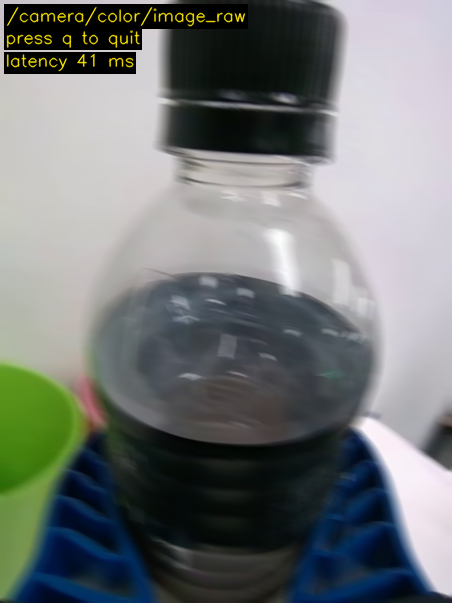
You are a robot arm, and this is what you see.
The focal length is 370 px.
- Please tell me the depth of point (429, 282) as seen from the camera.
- That's 77.4cm.
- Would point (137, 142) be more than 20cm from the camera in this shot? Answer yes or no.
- yes
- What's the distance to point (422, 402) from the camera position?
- About 102.5cm.
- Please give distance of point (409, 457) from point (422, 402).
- ~25.0cm
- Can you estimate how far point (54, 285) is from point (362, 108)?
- Roughly 44.6cm.
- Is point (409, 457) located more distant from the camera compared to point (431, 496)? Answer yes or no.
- yes
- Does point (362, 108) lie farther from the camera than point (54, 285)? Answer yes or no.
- yes
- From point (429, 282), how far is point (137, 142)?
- Just about 67.6cm.
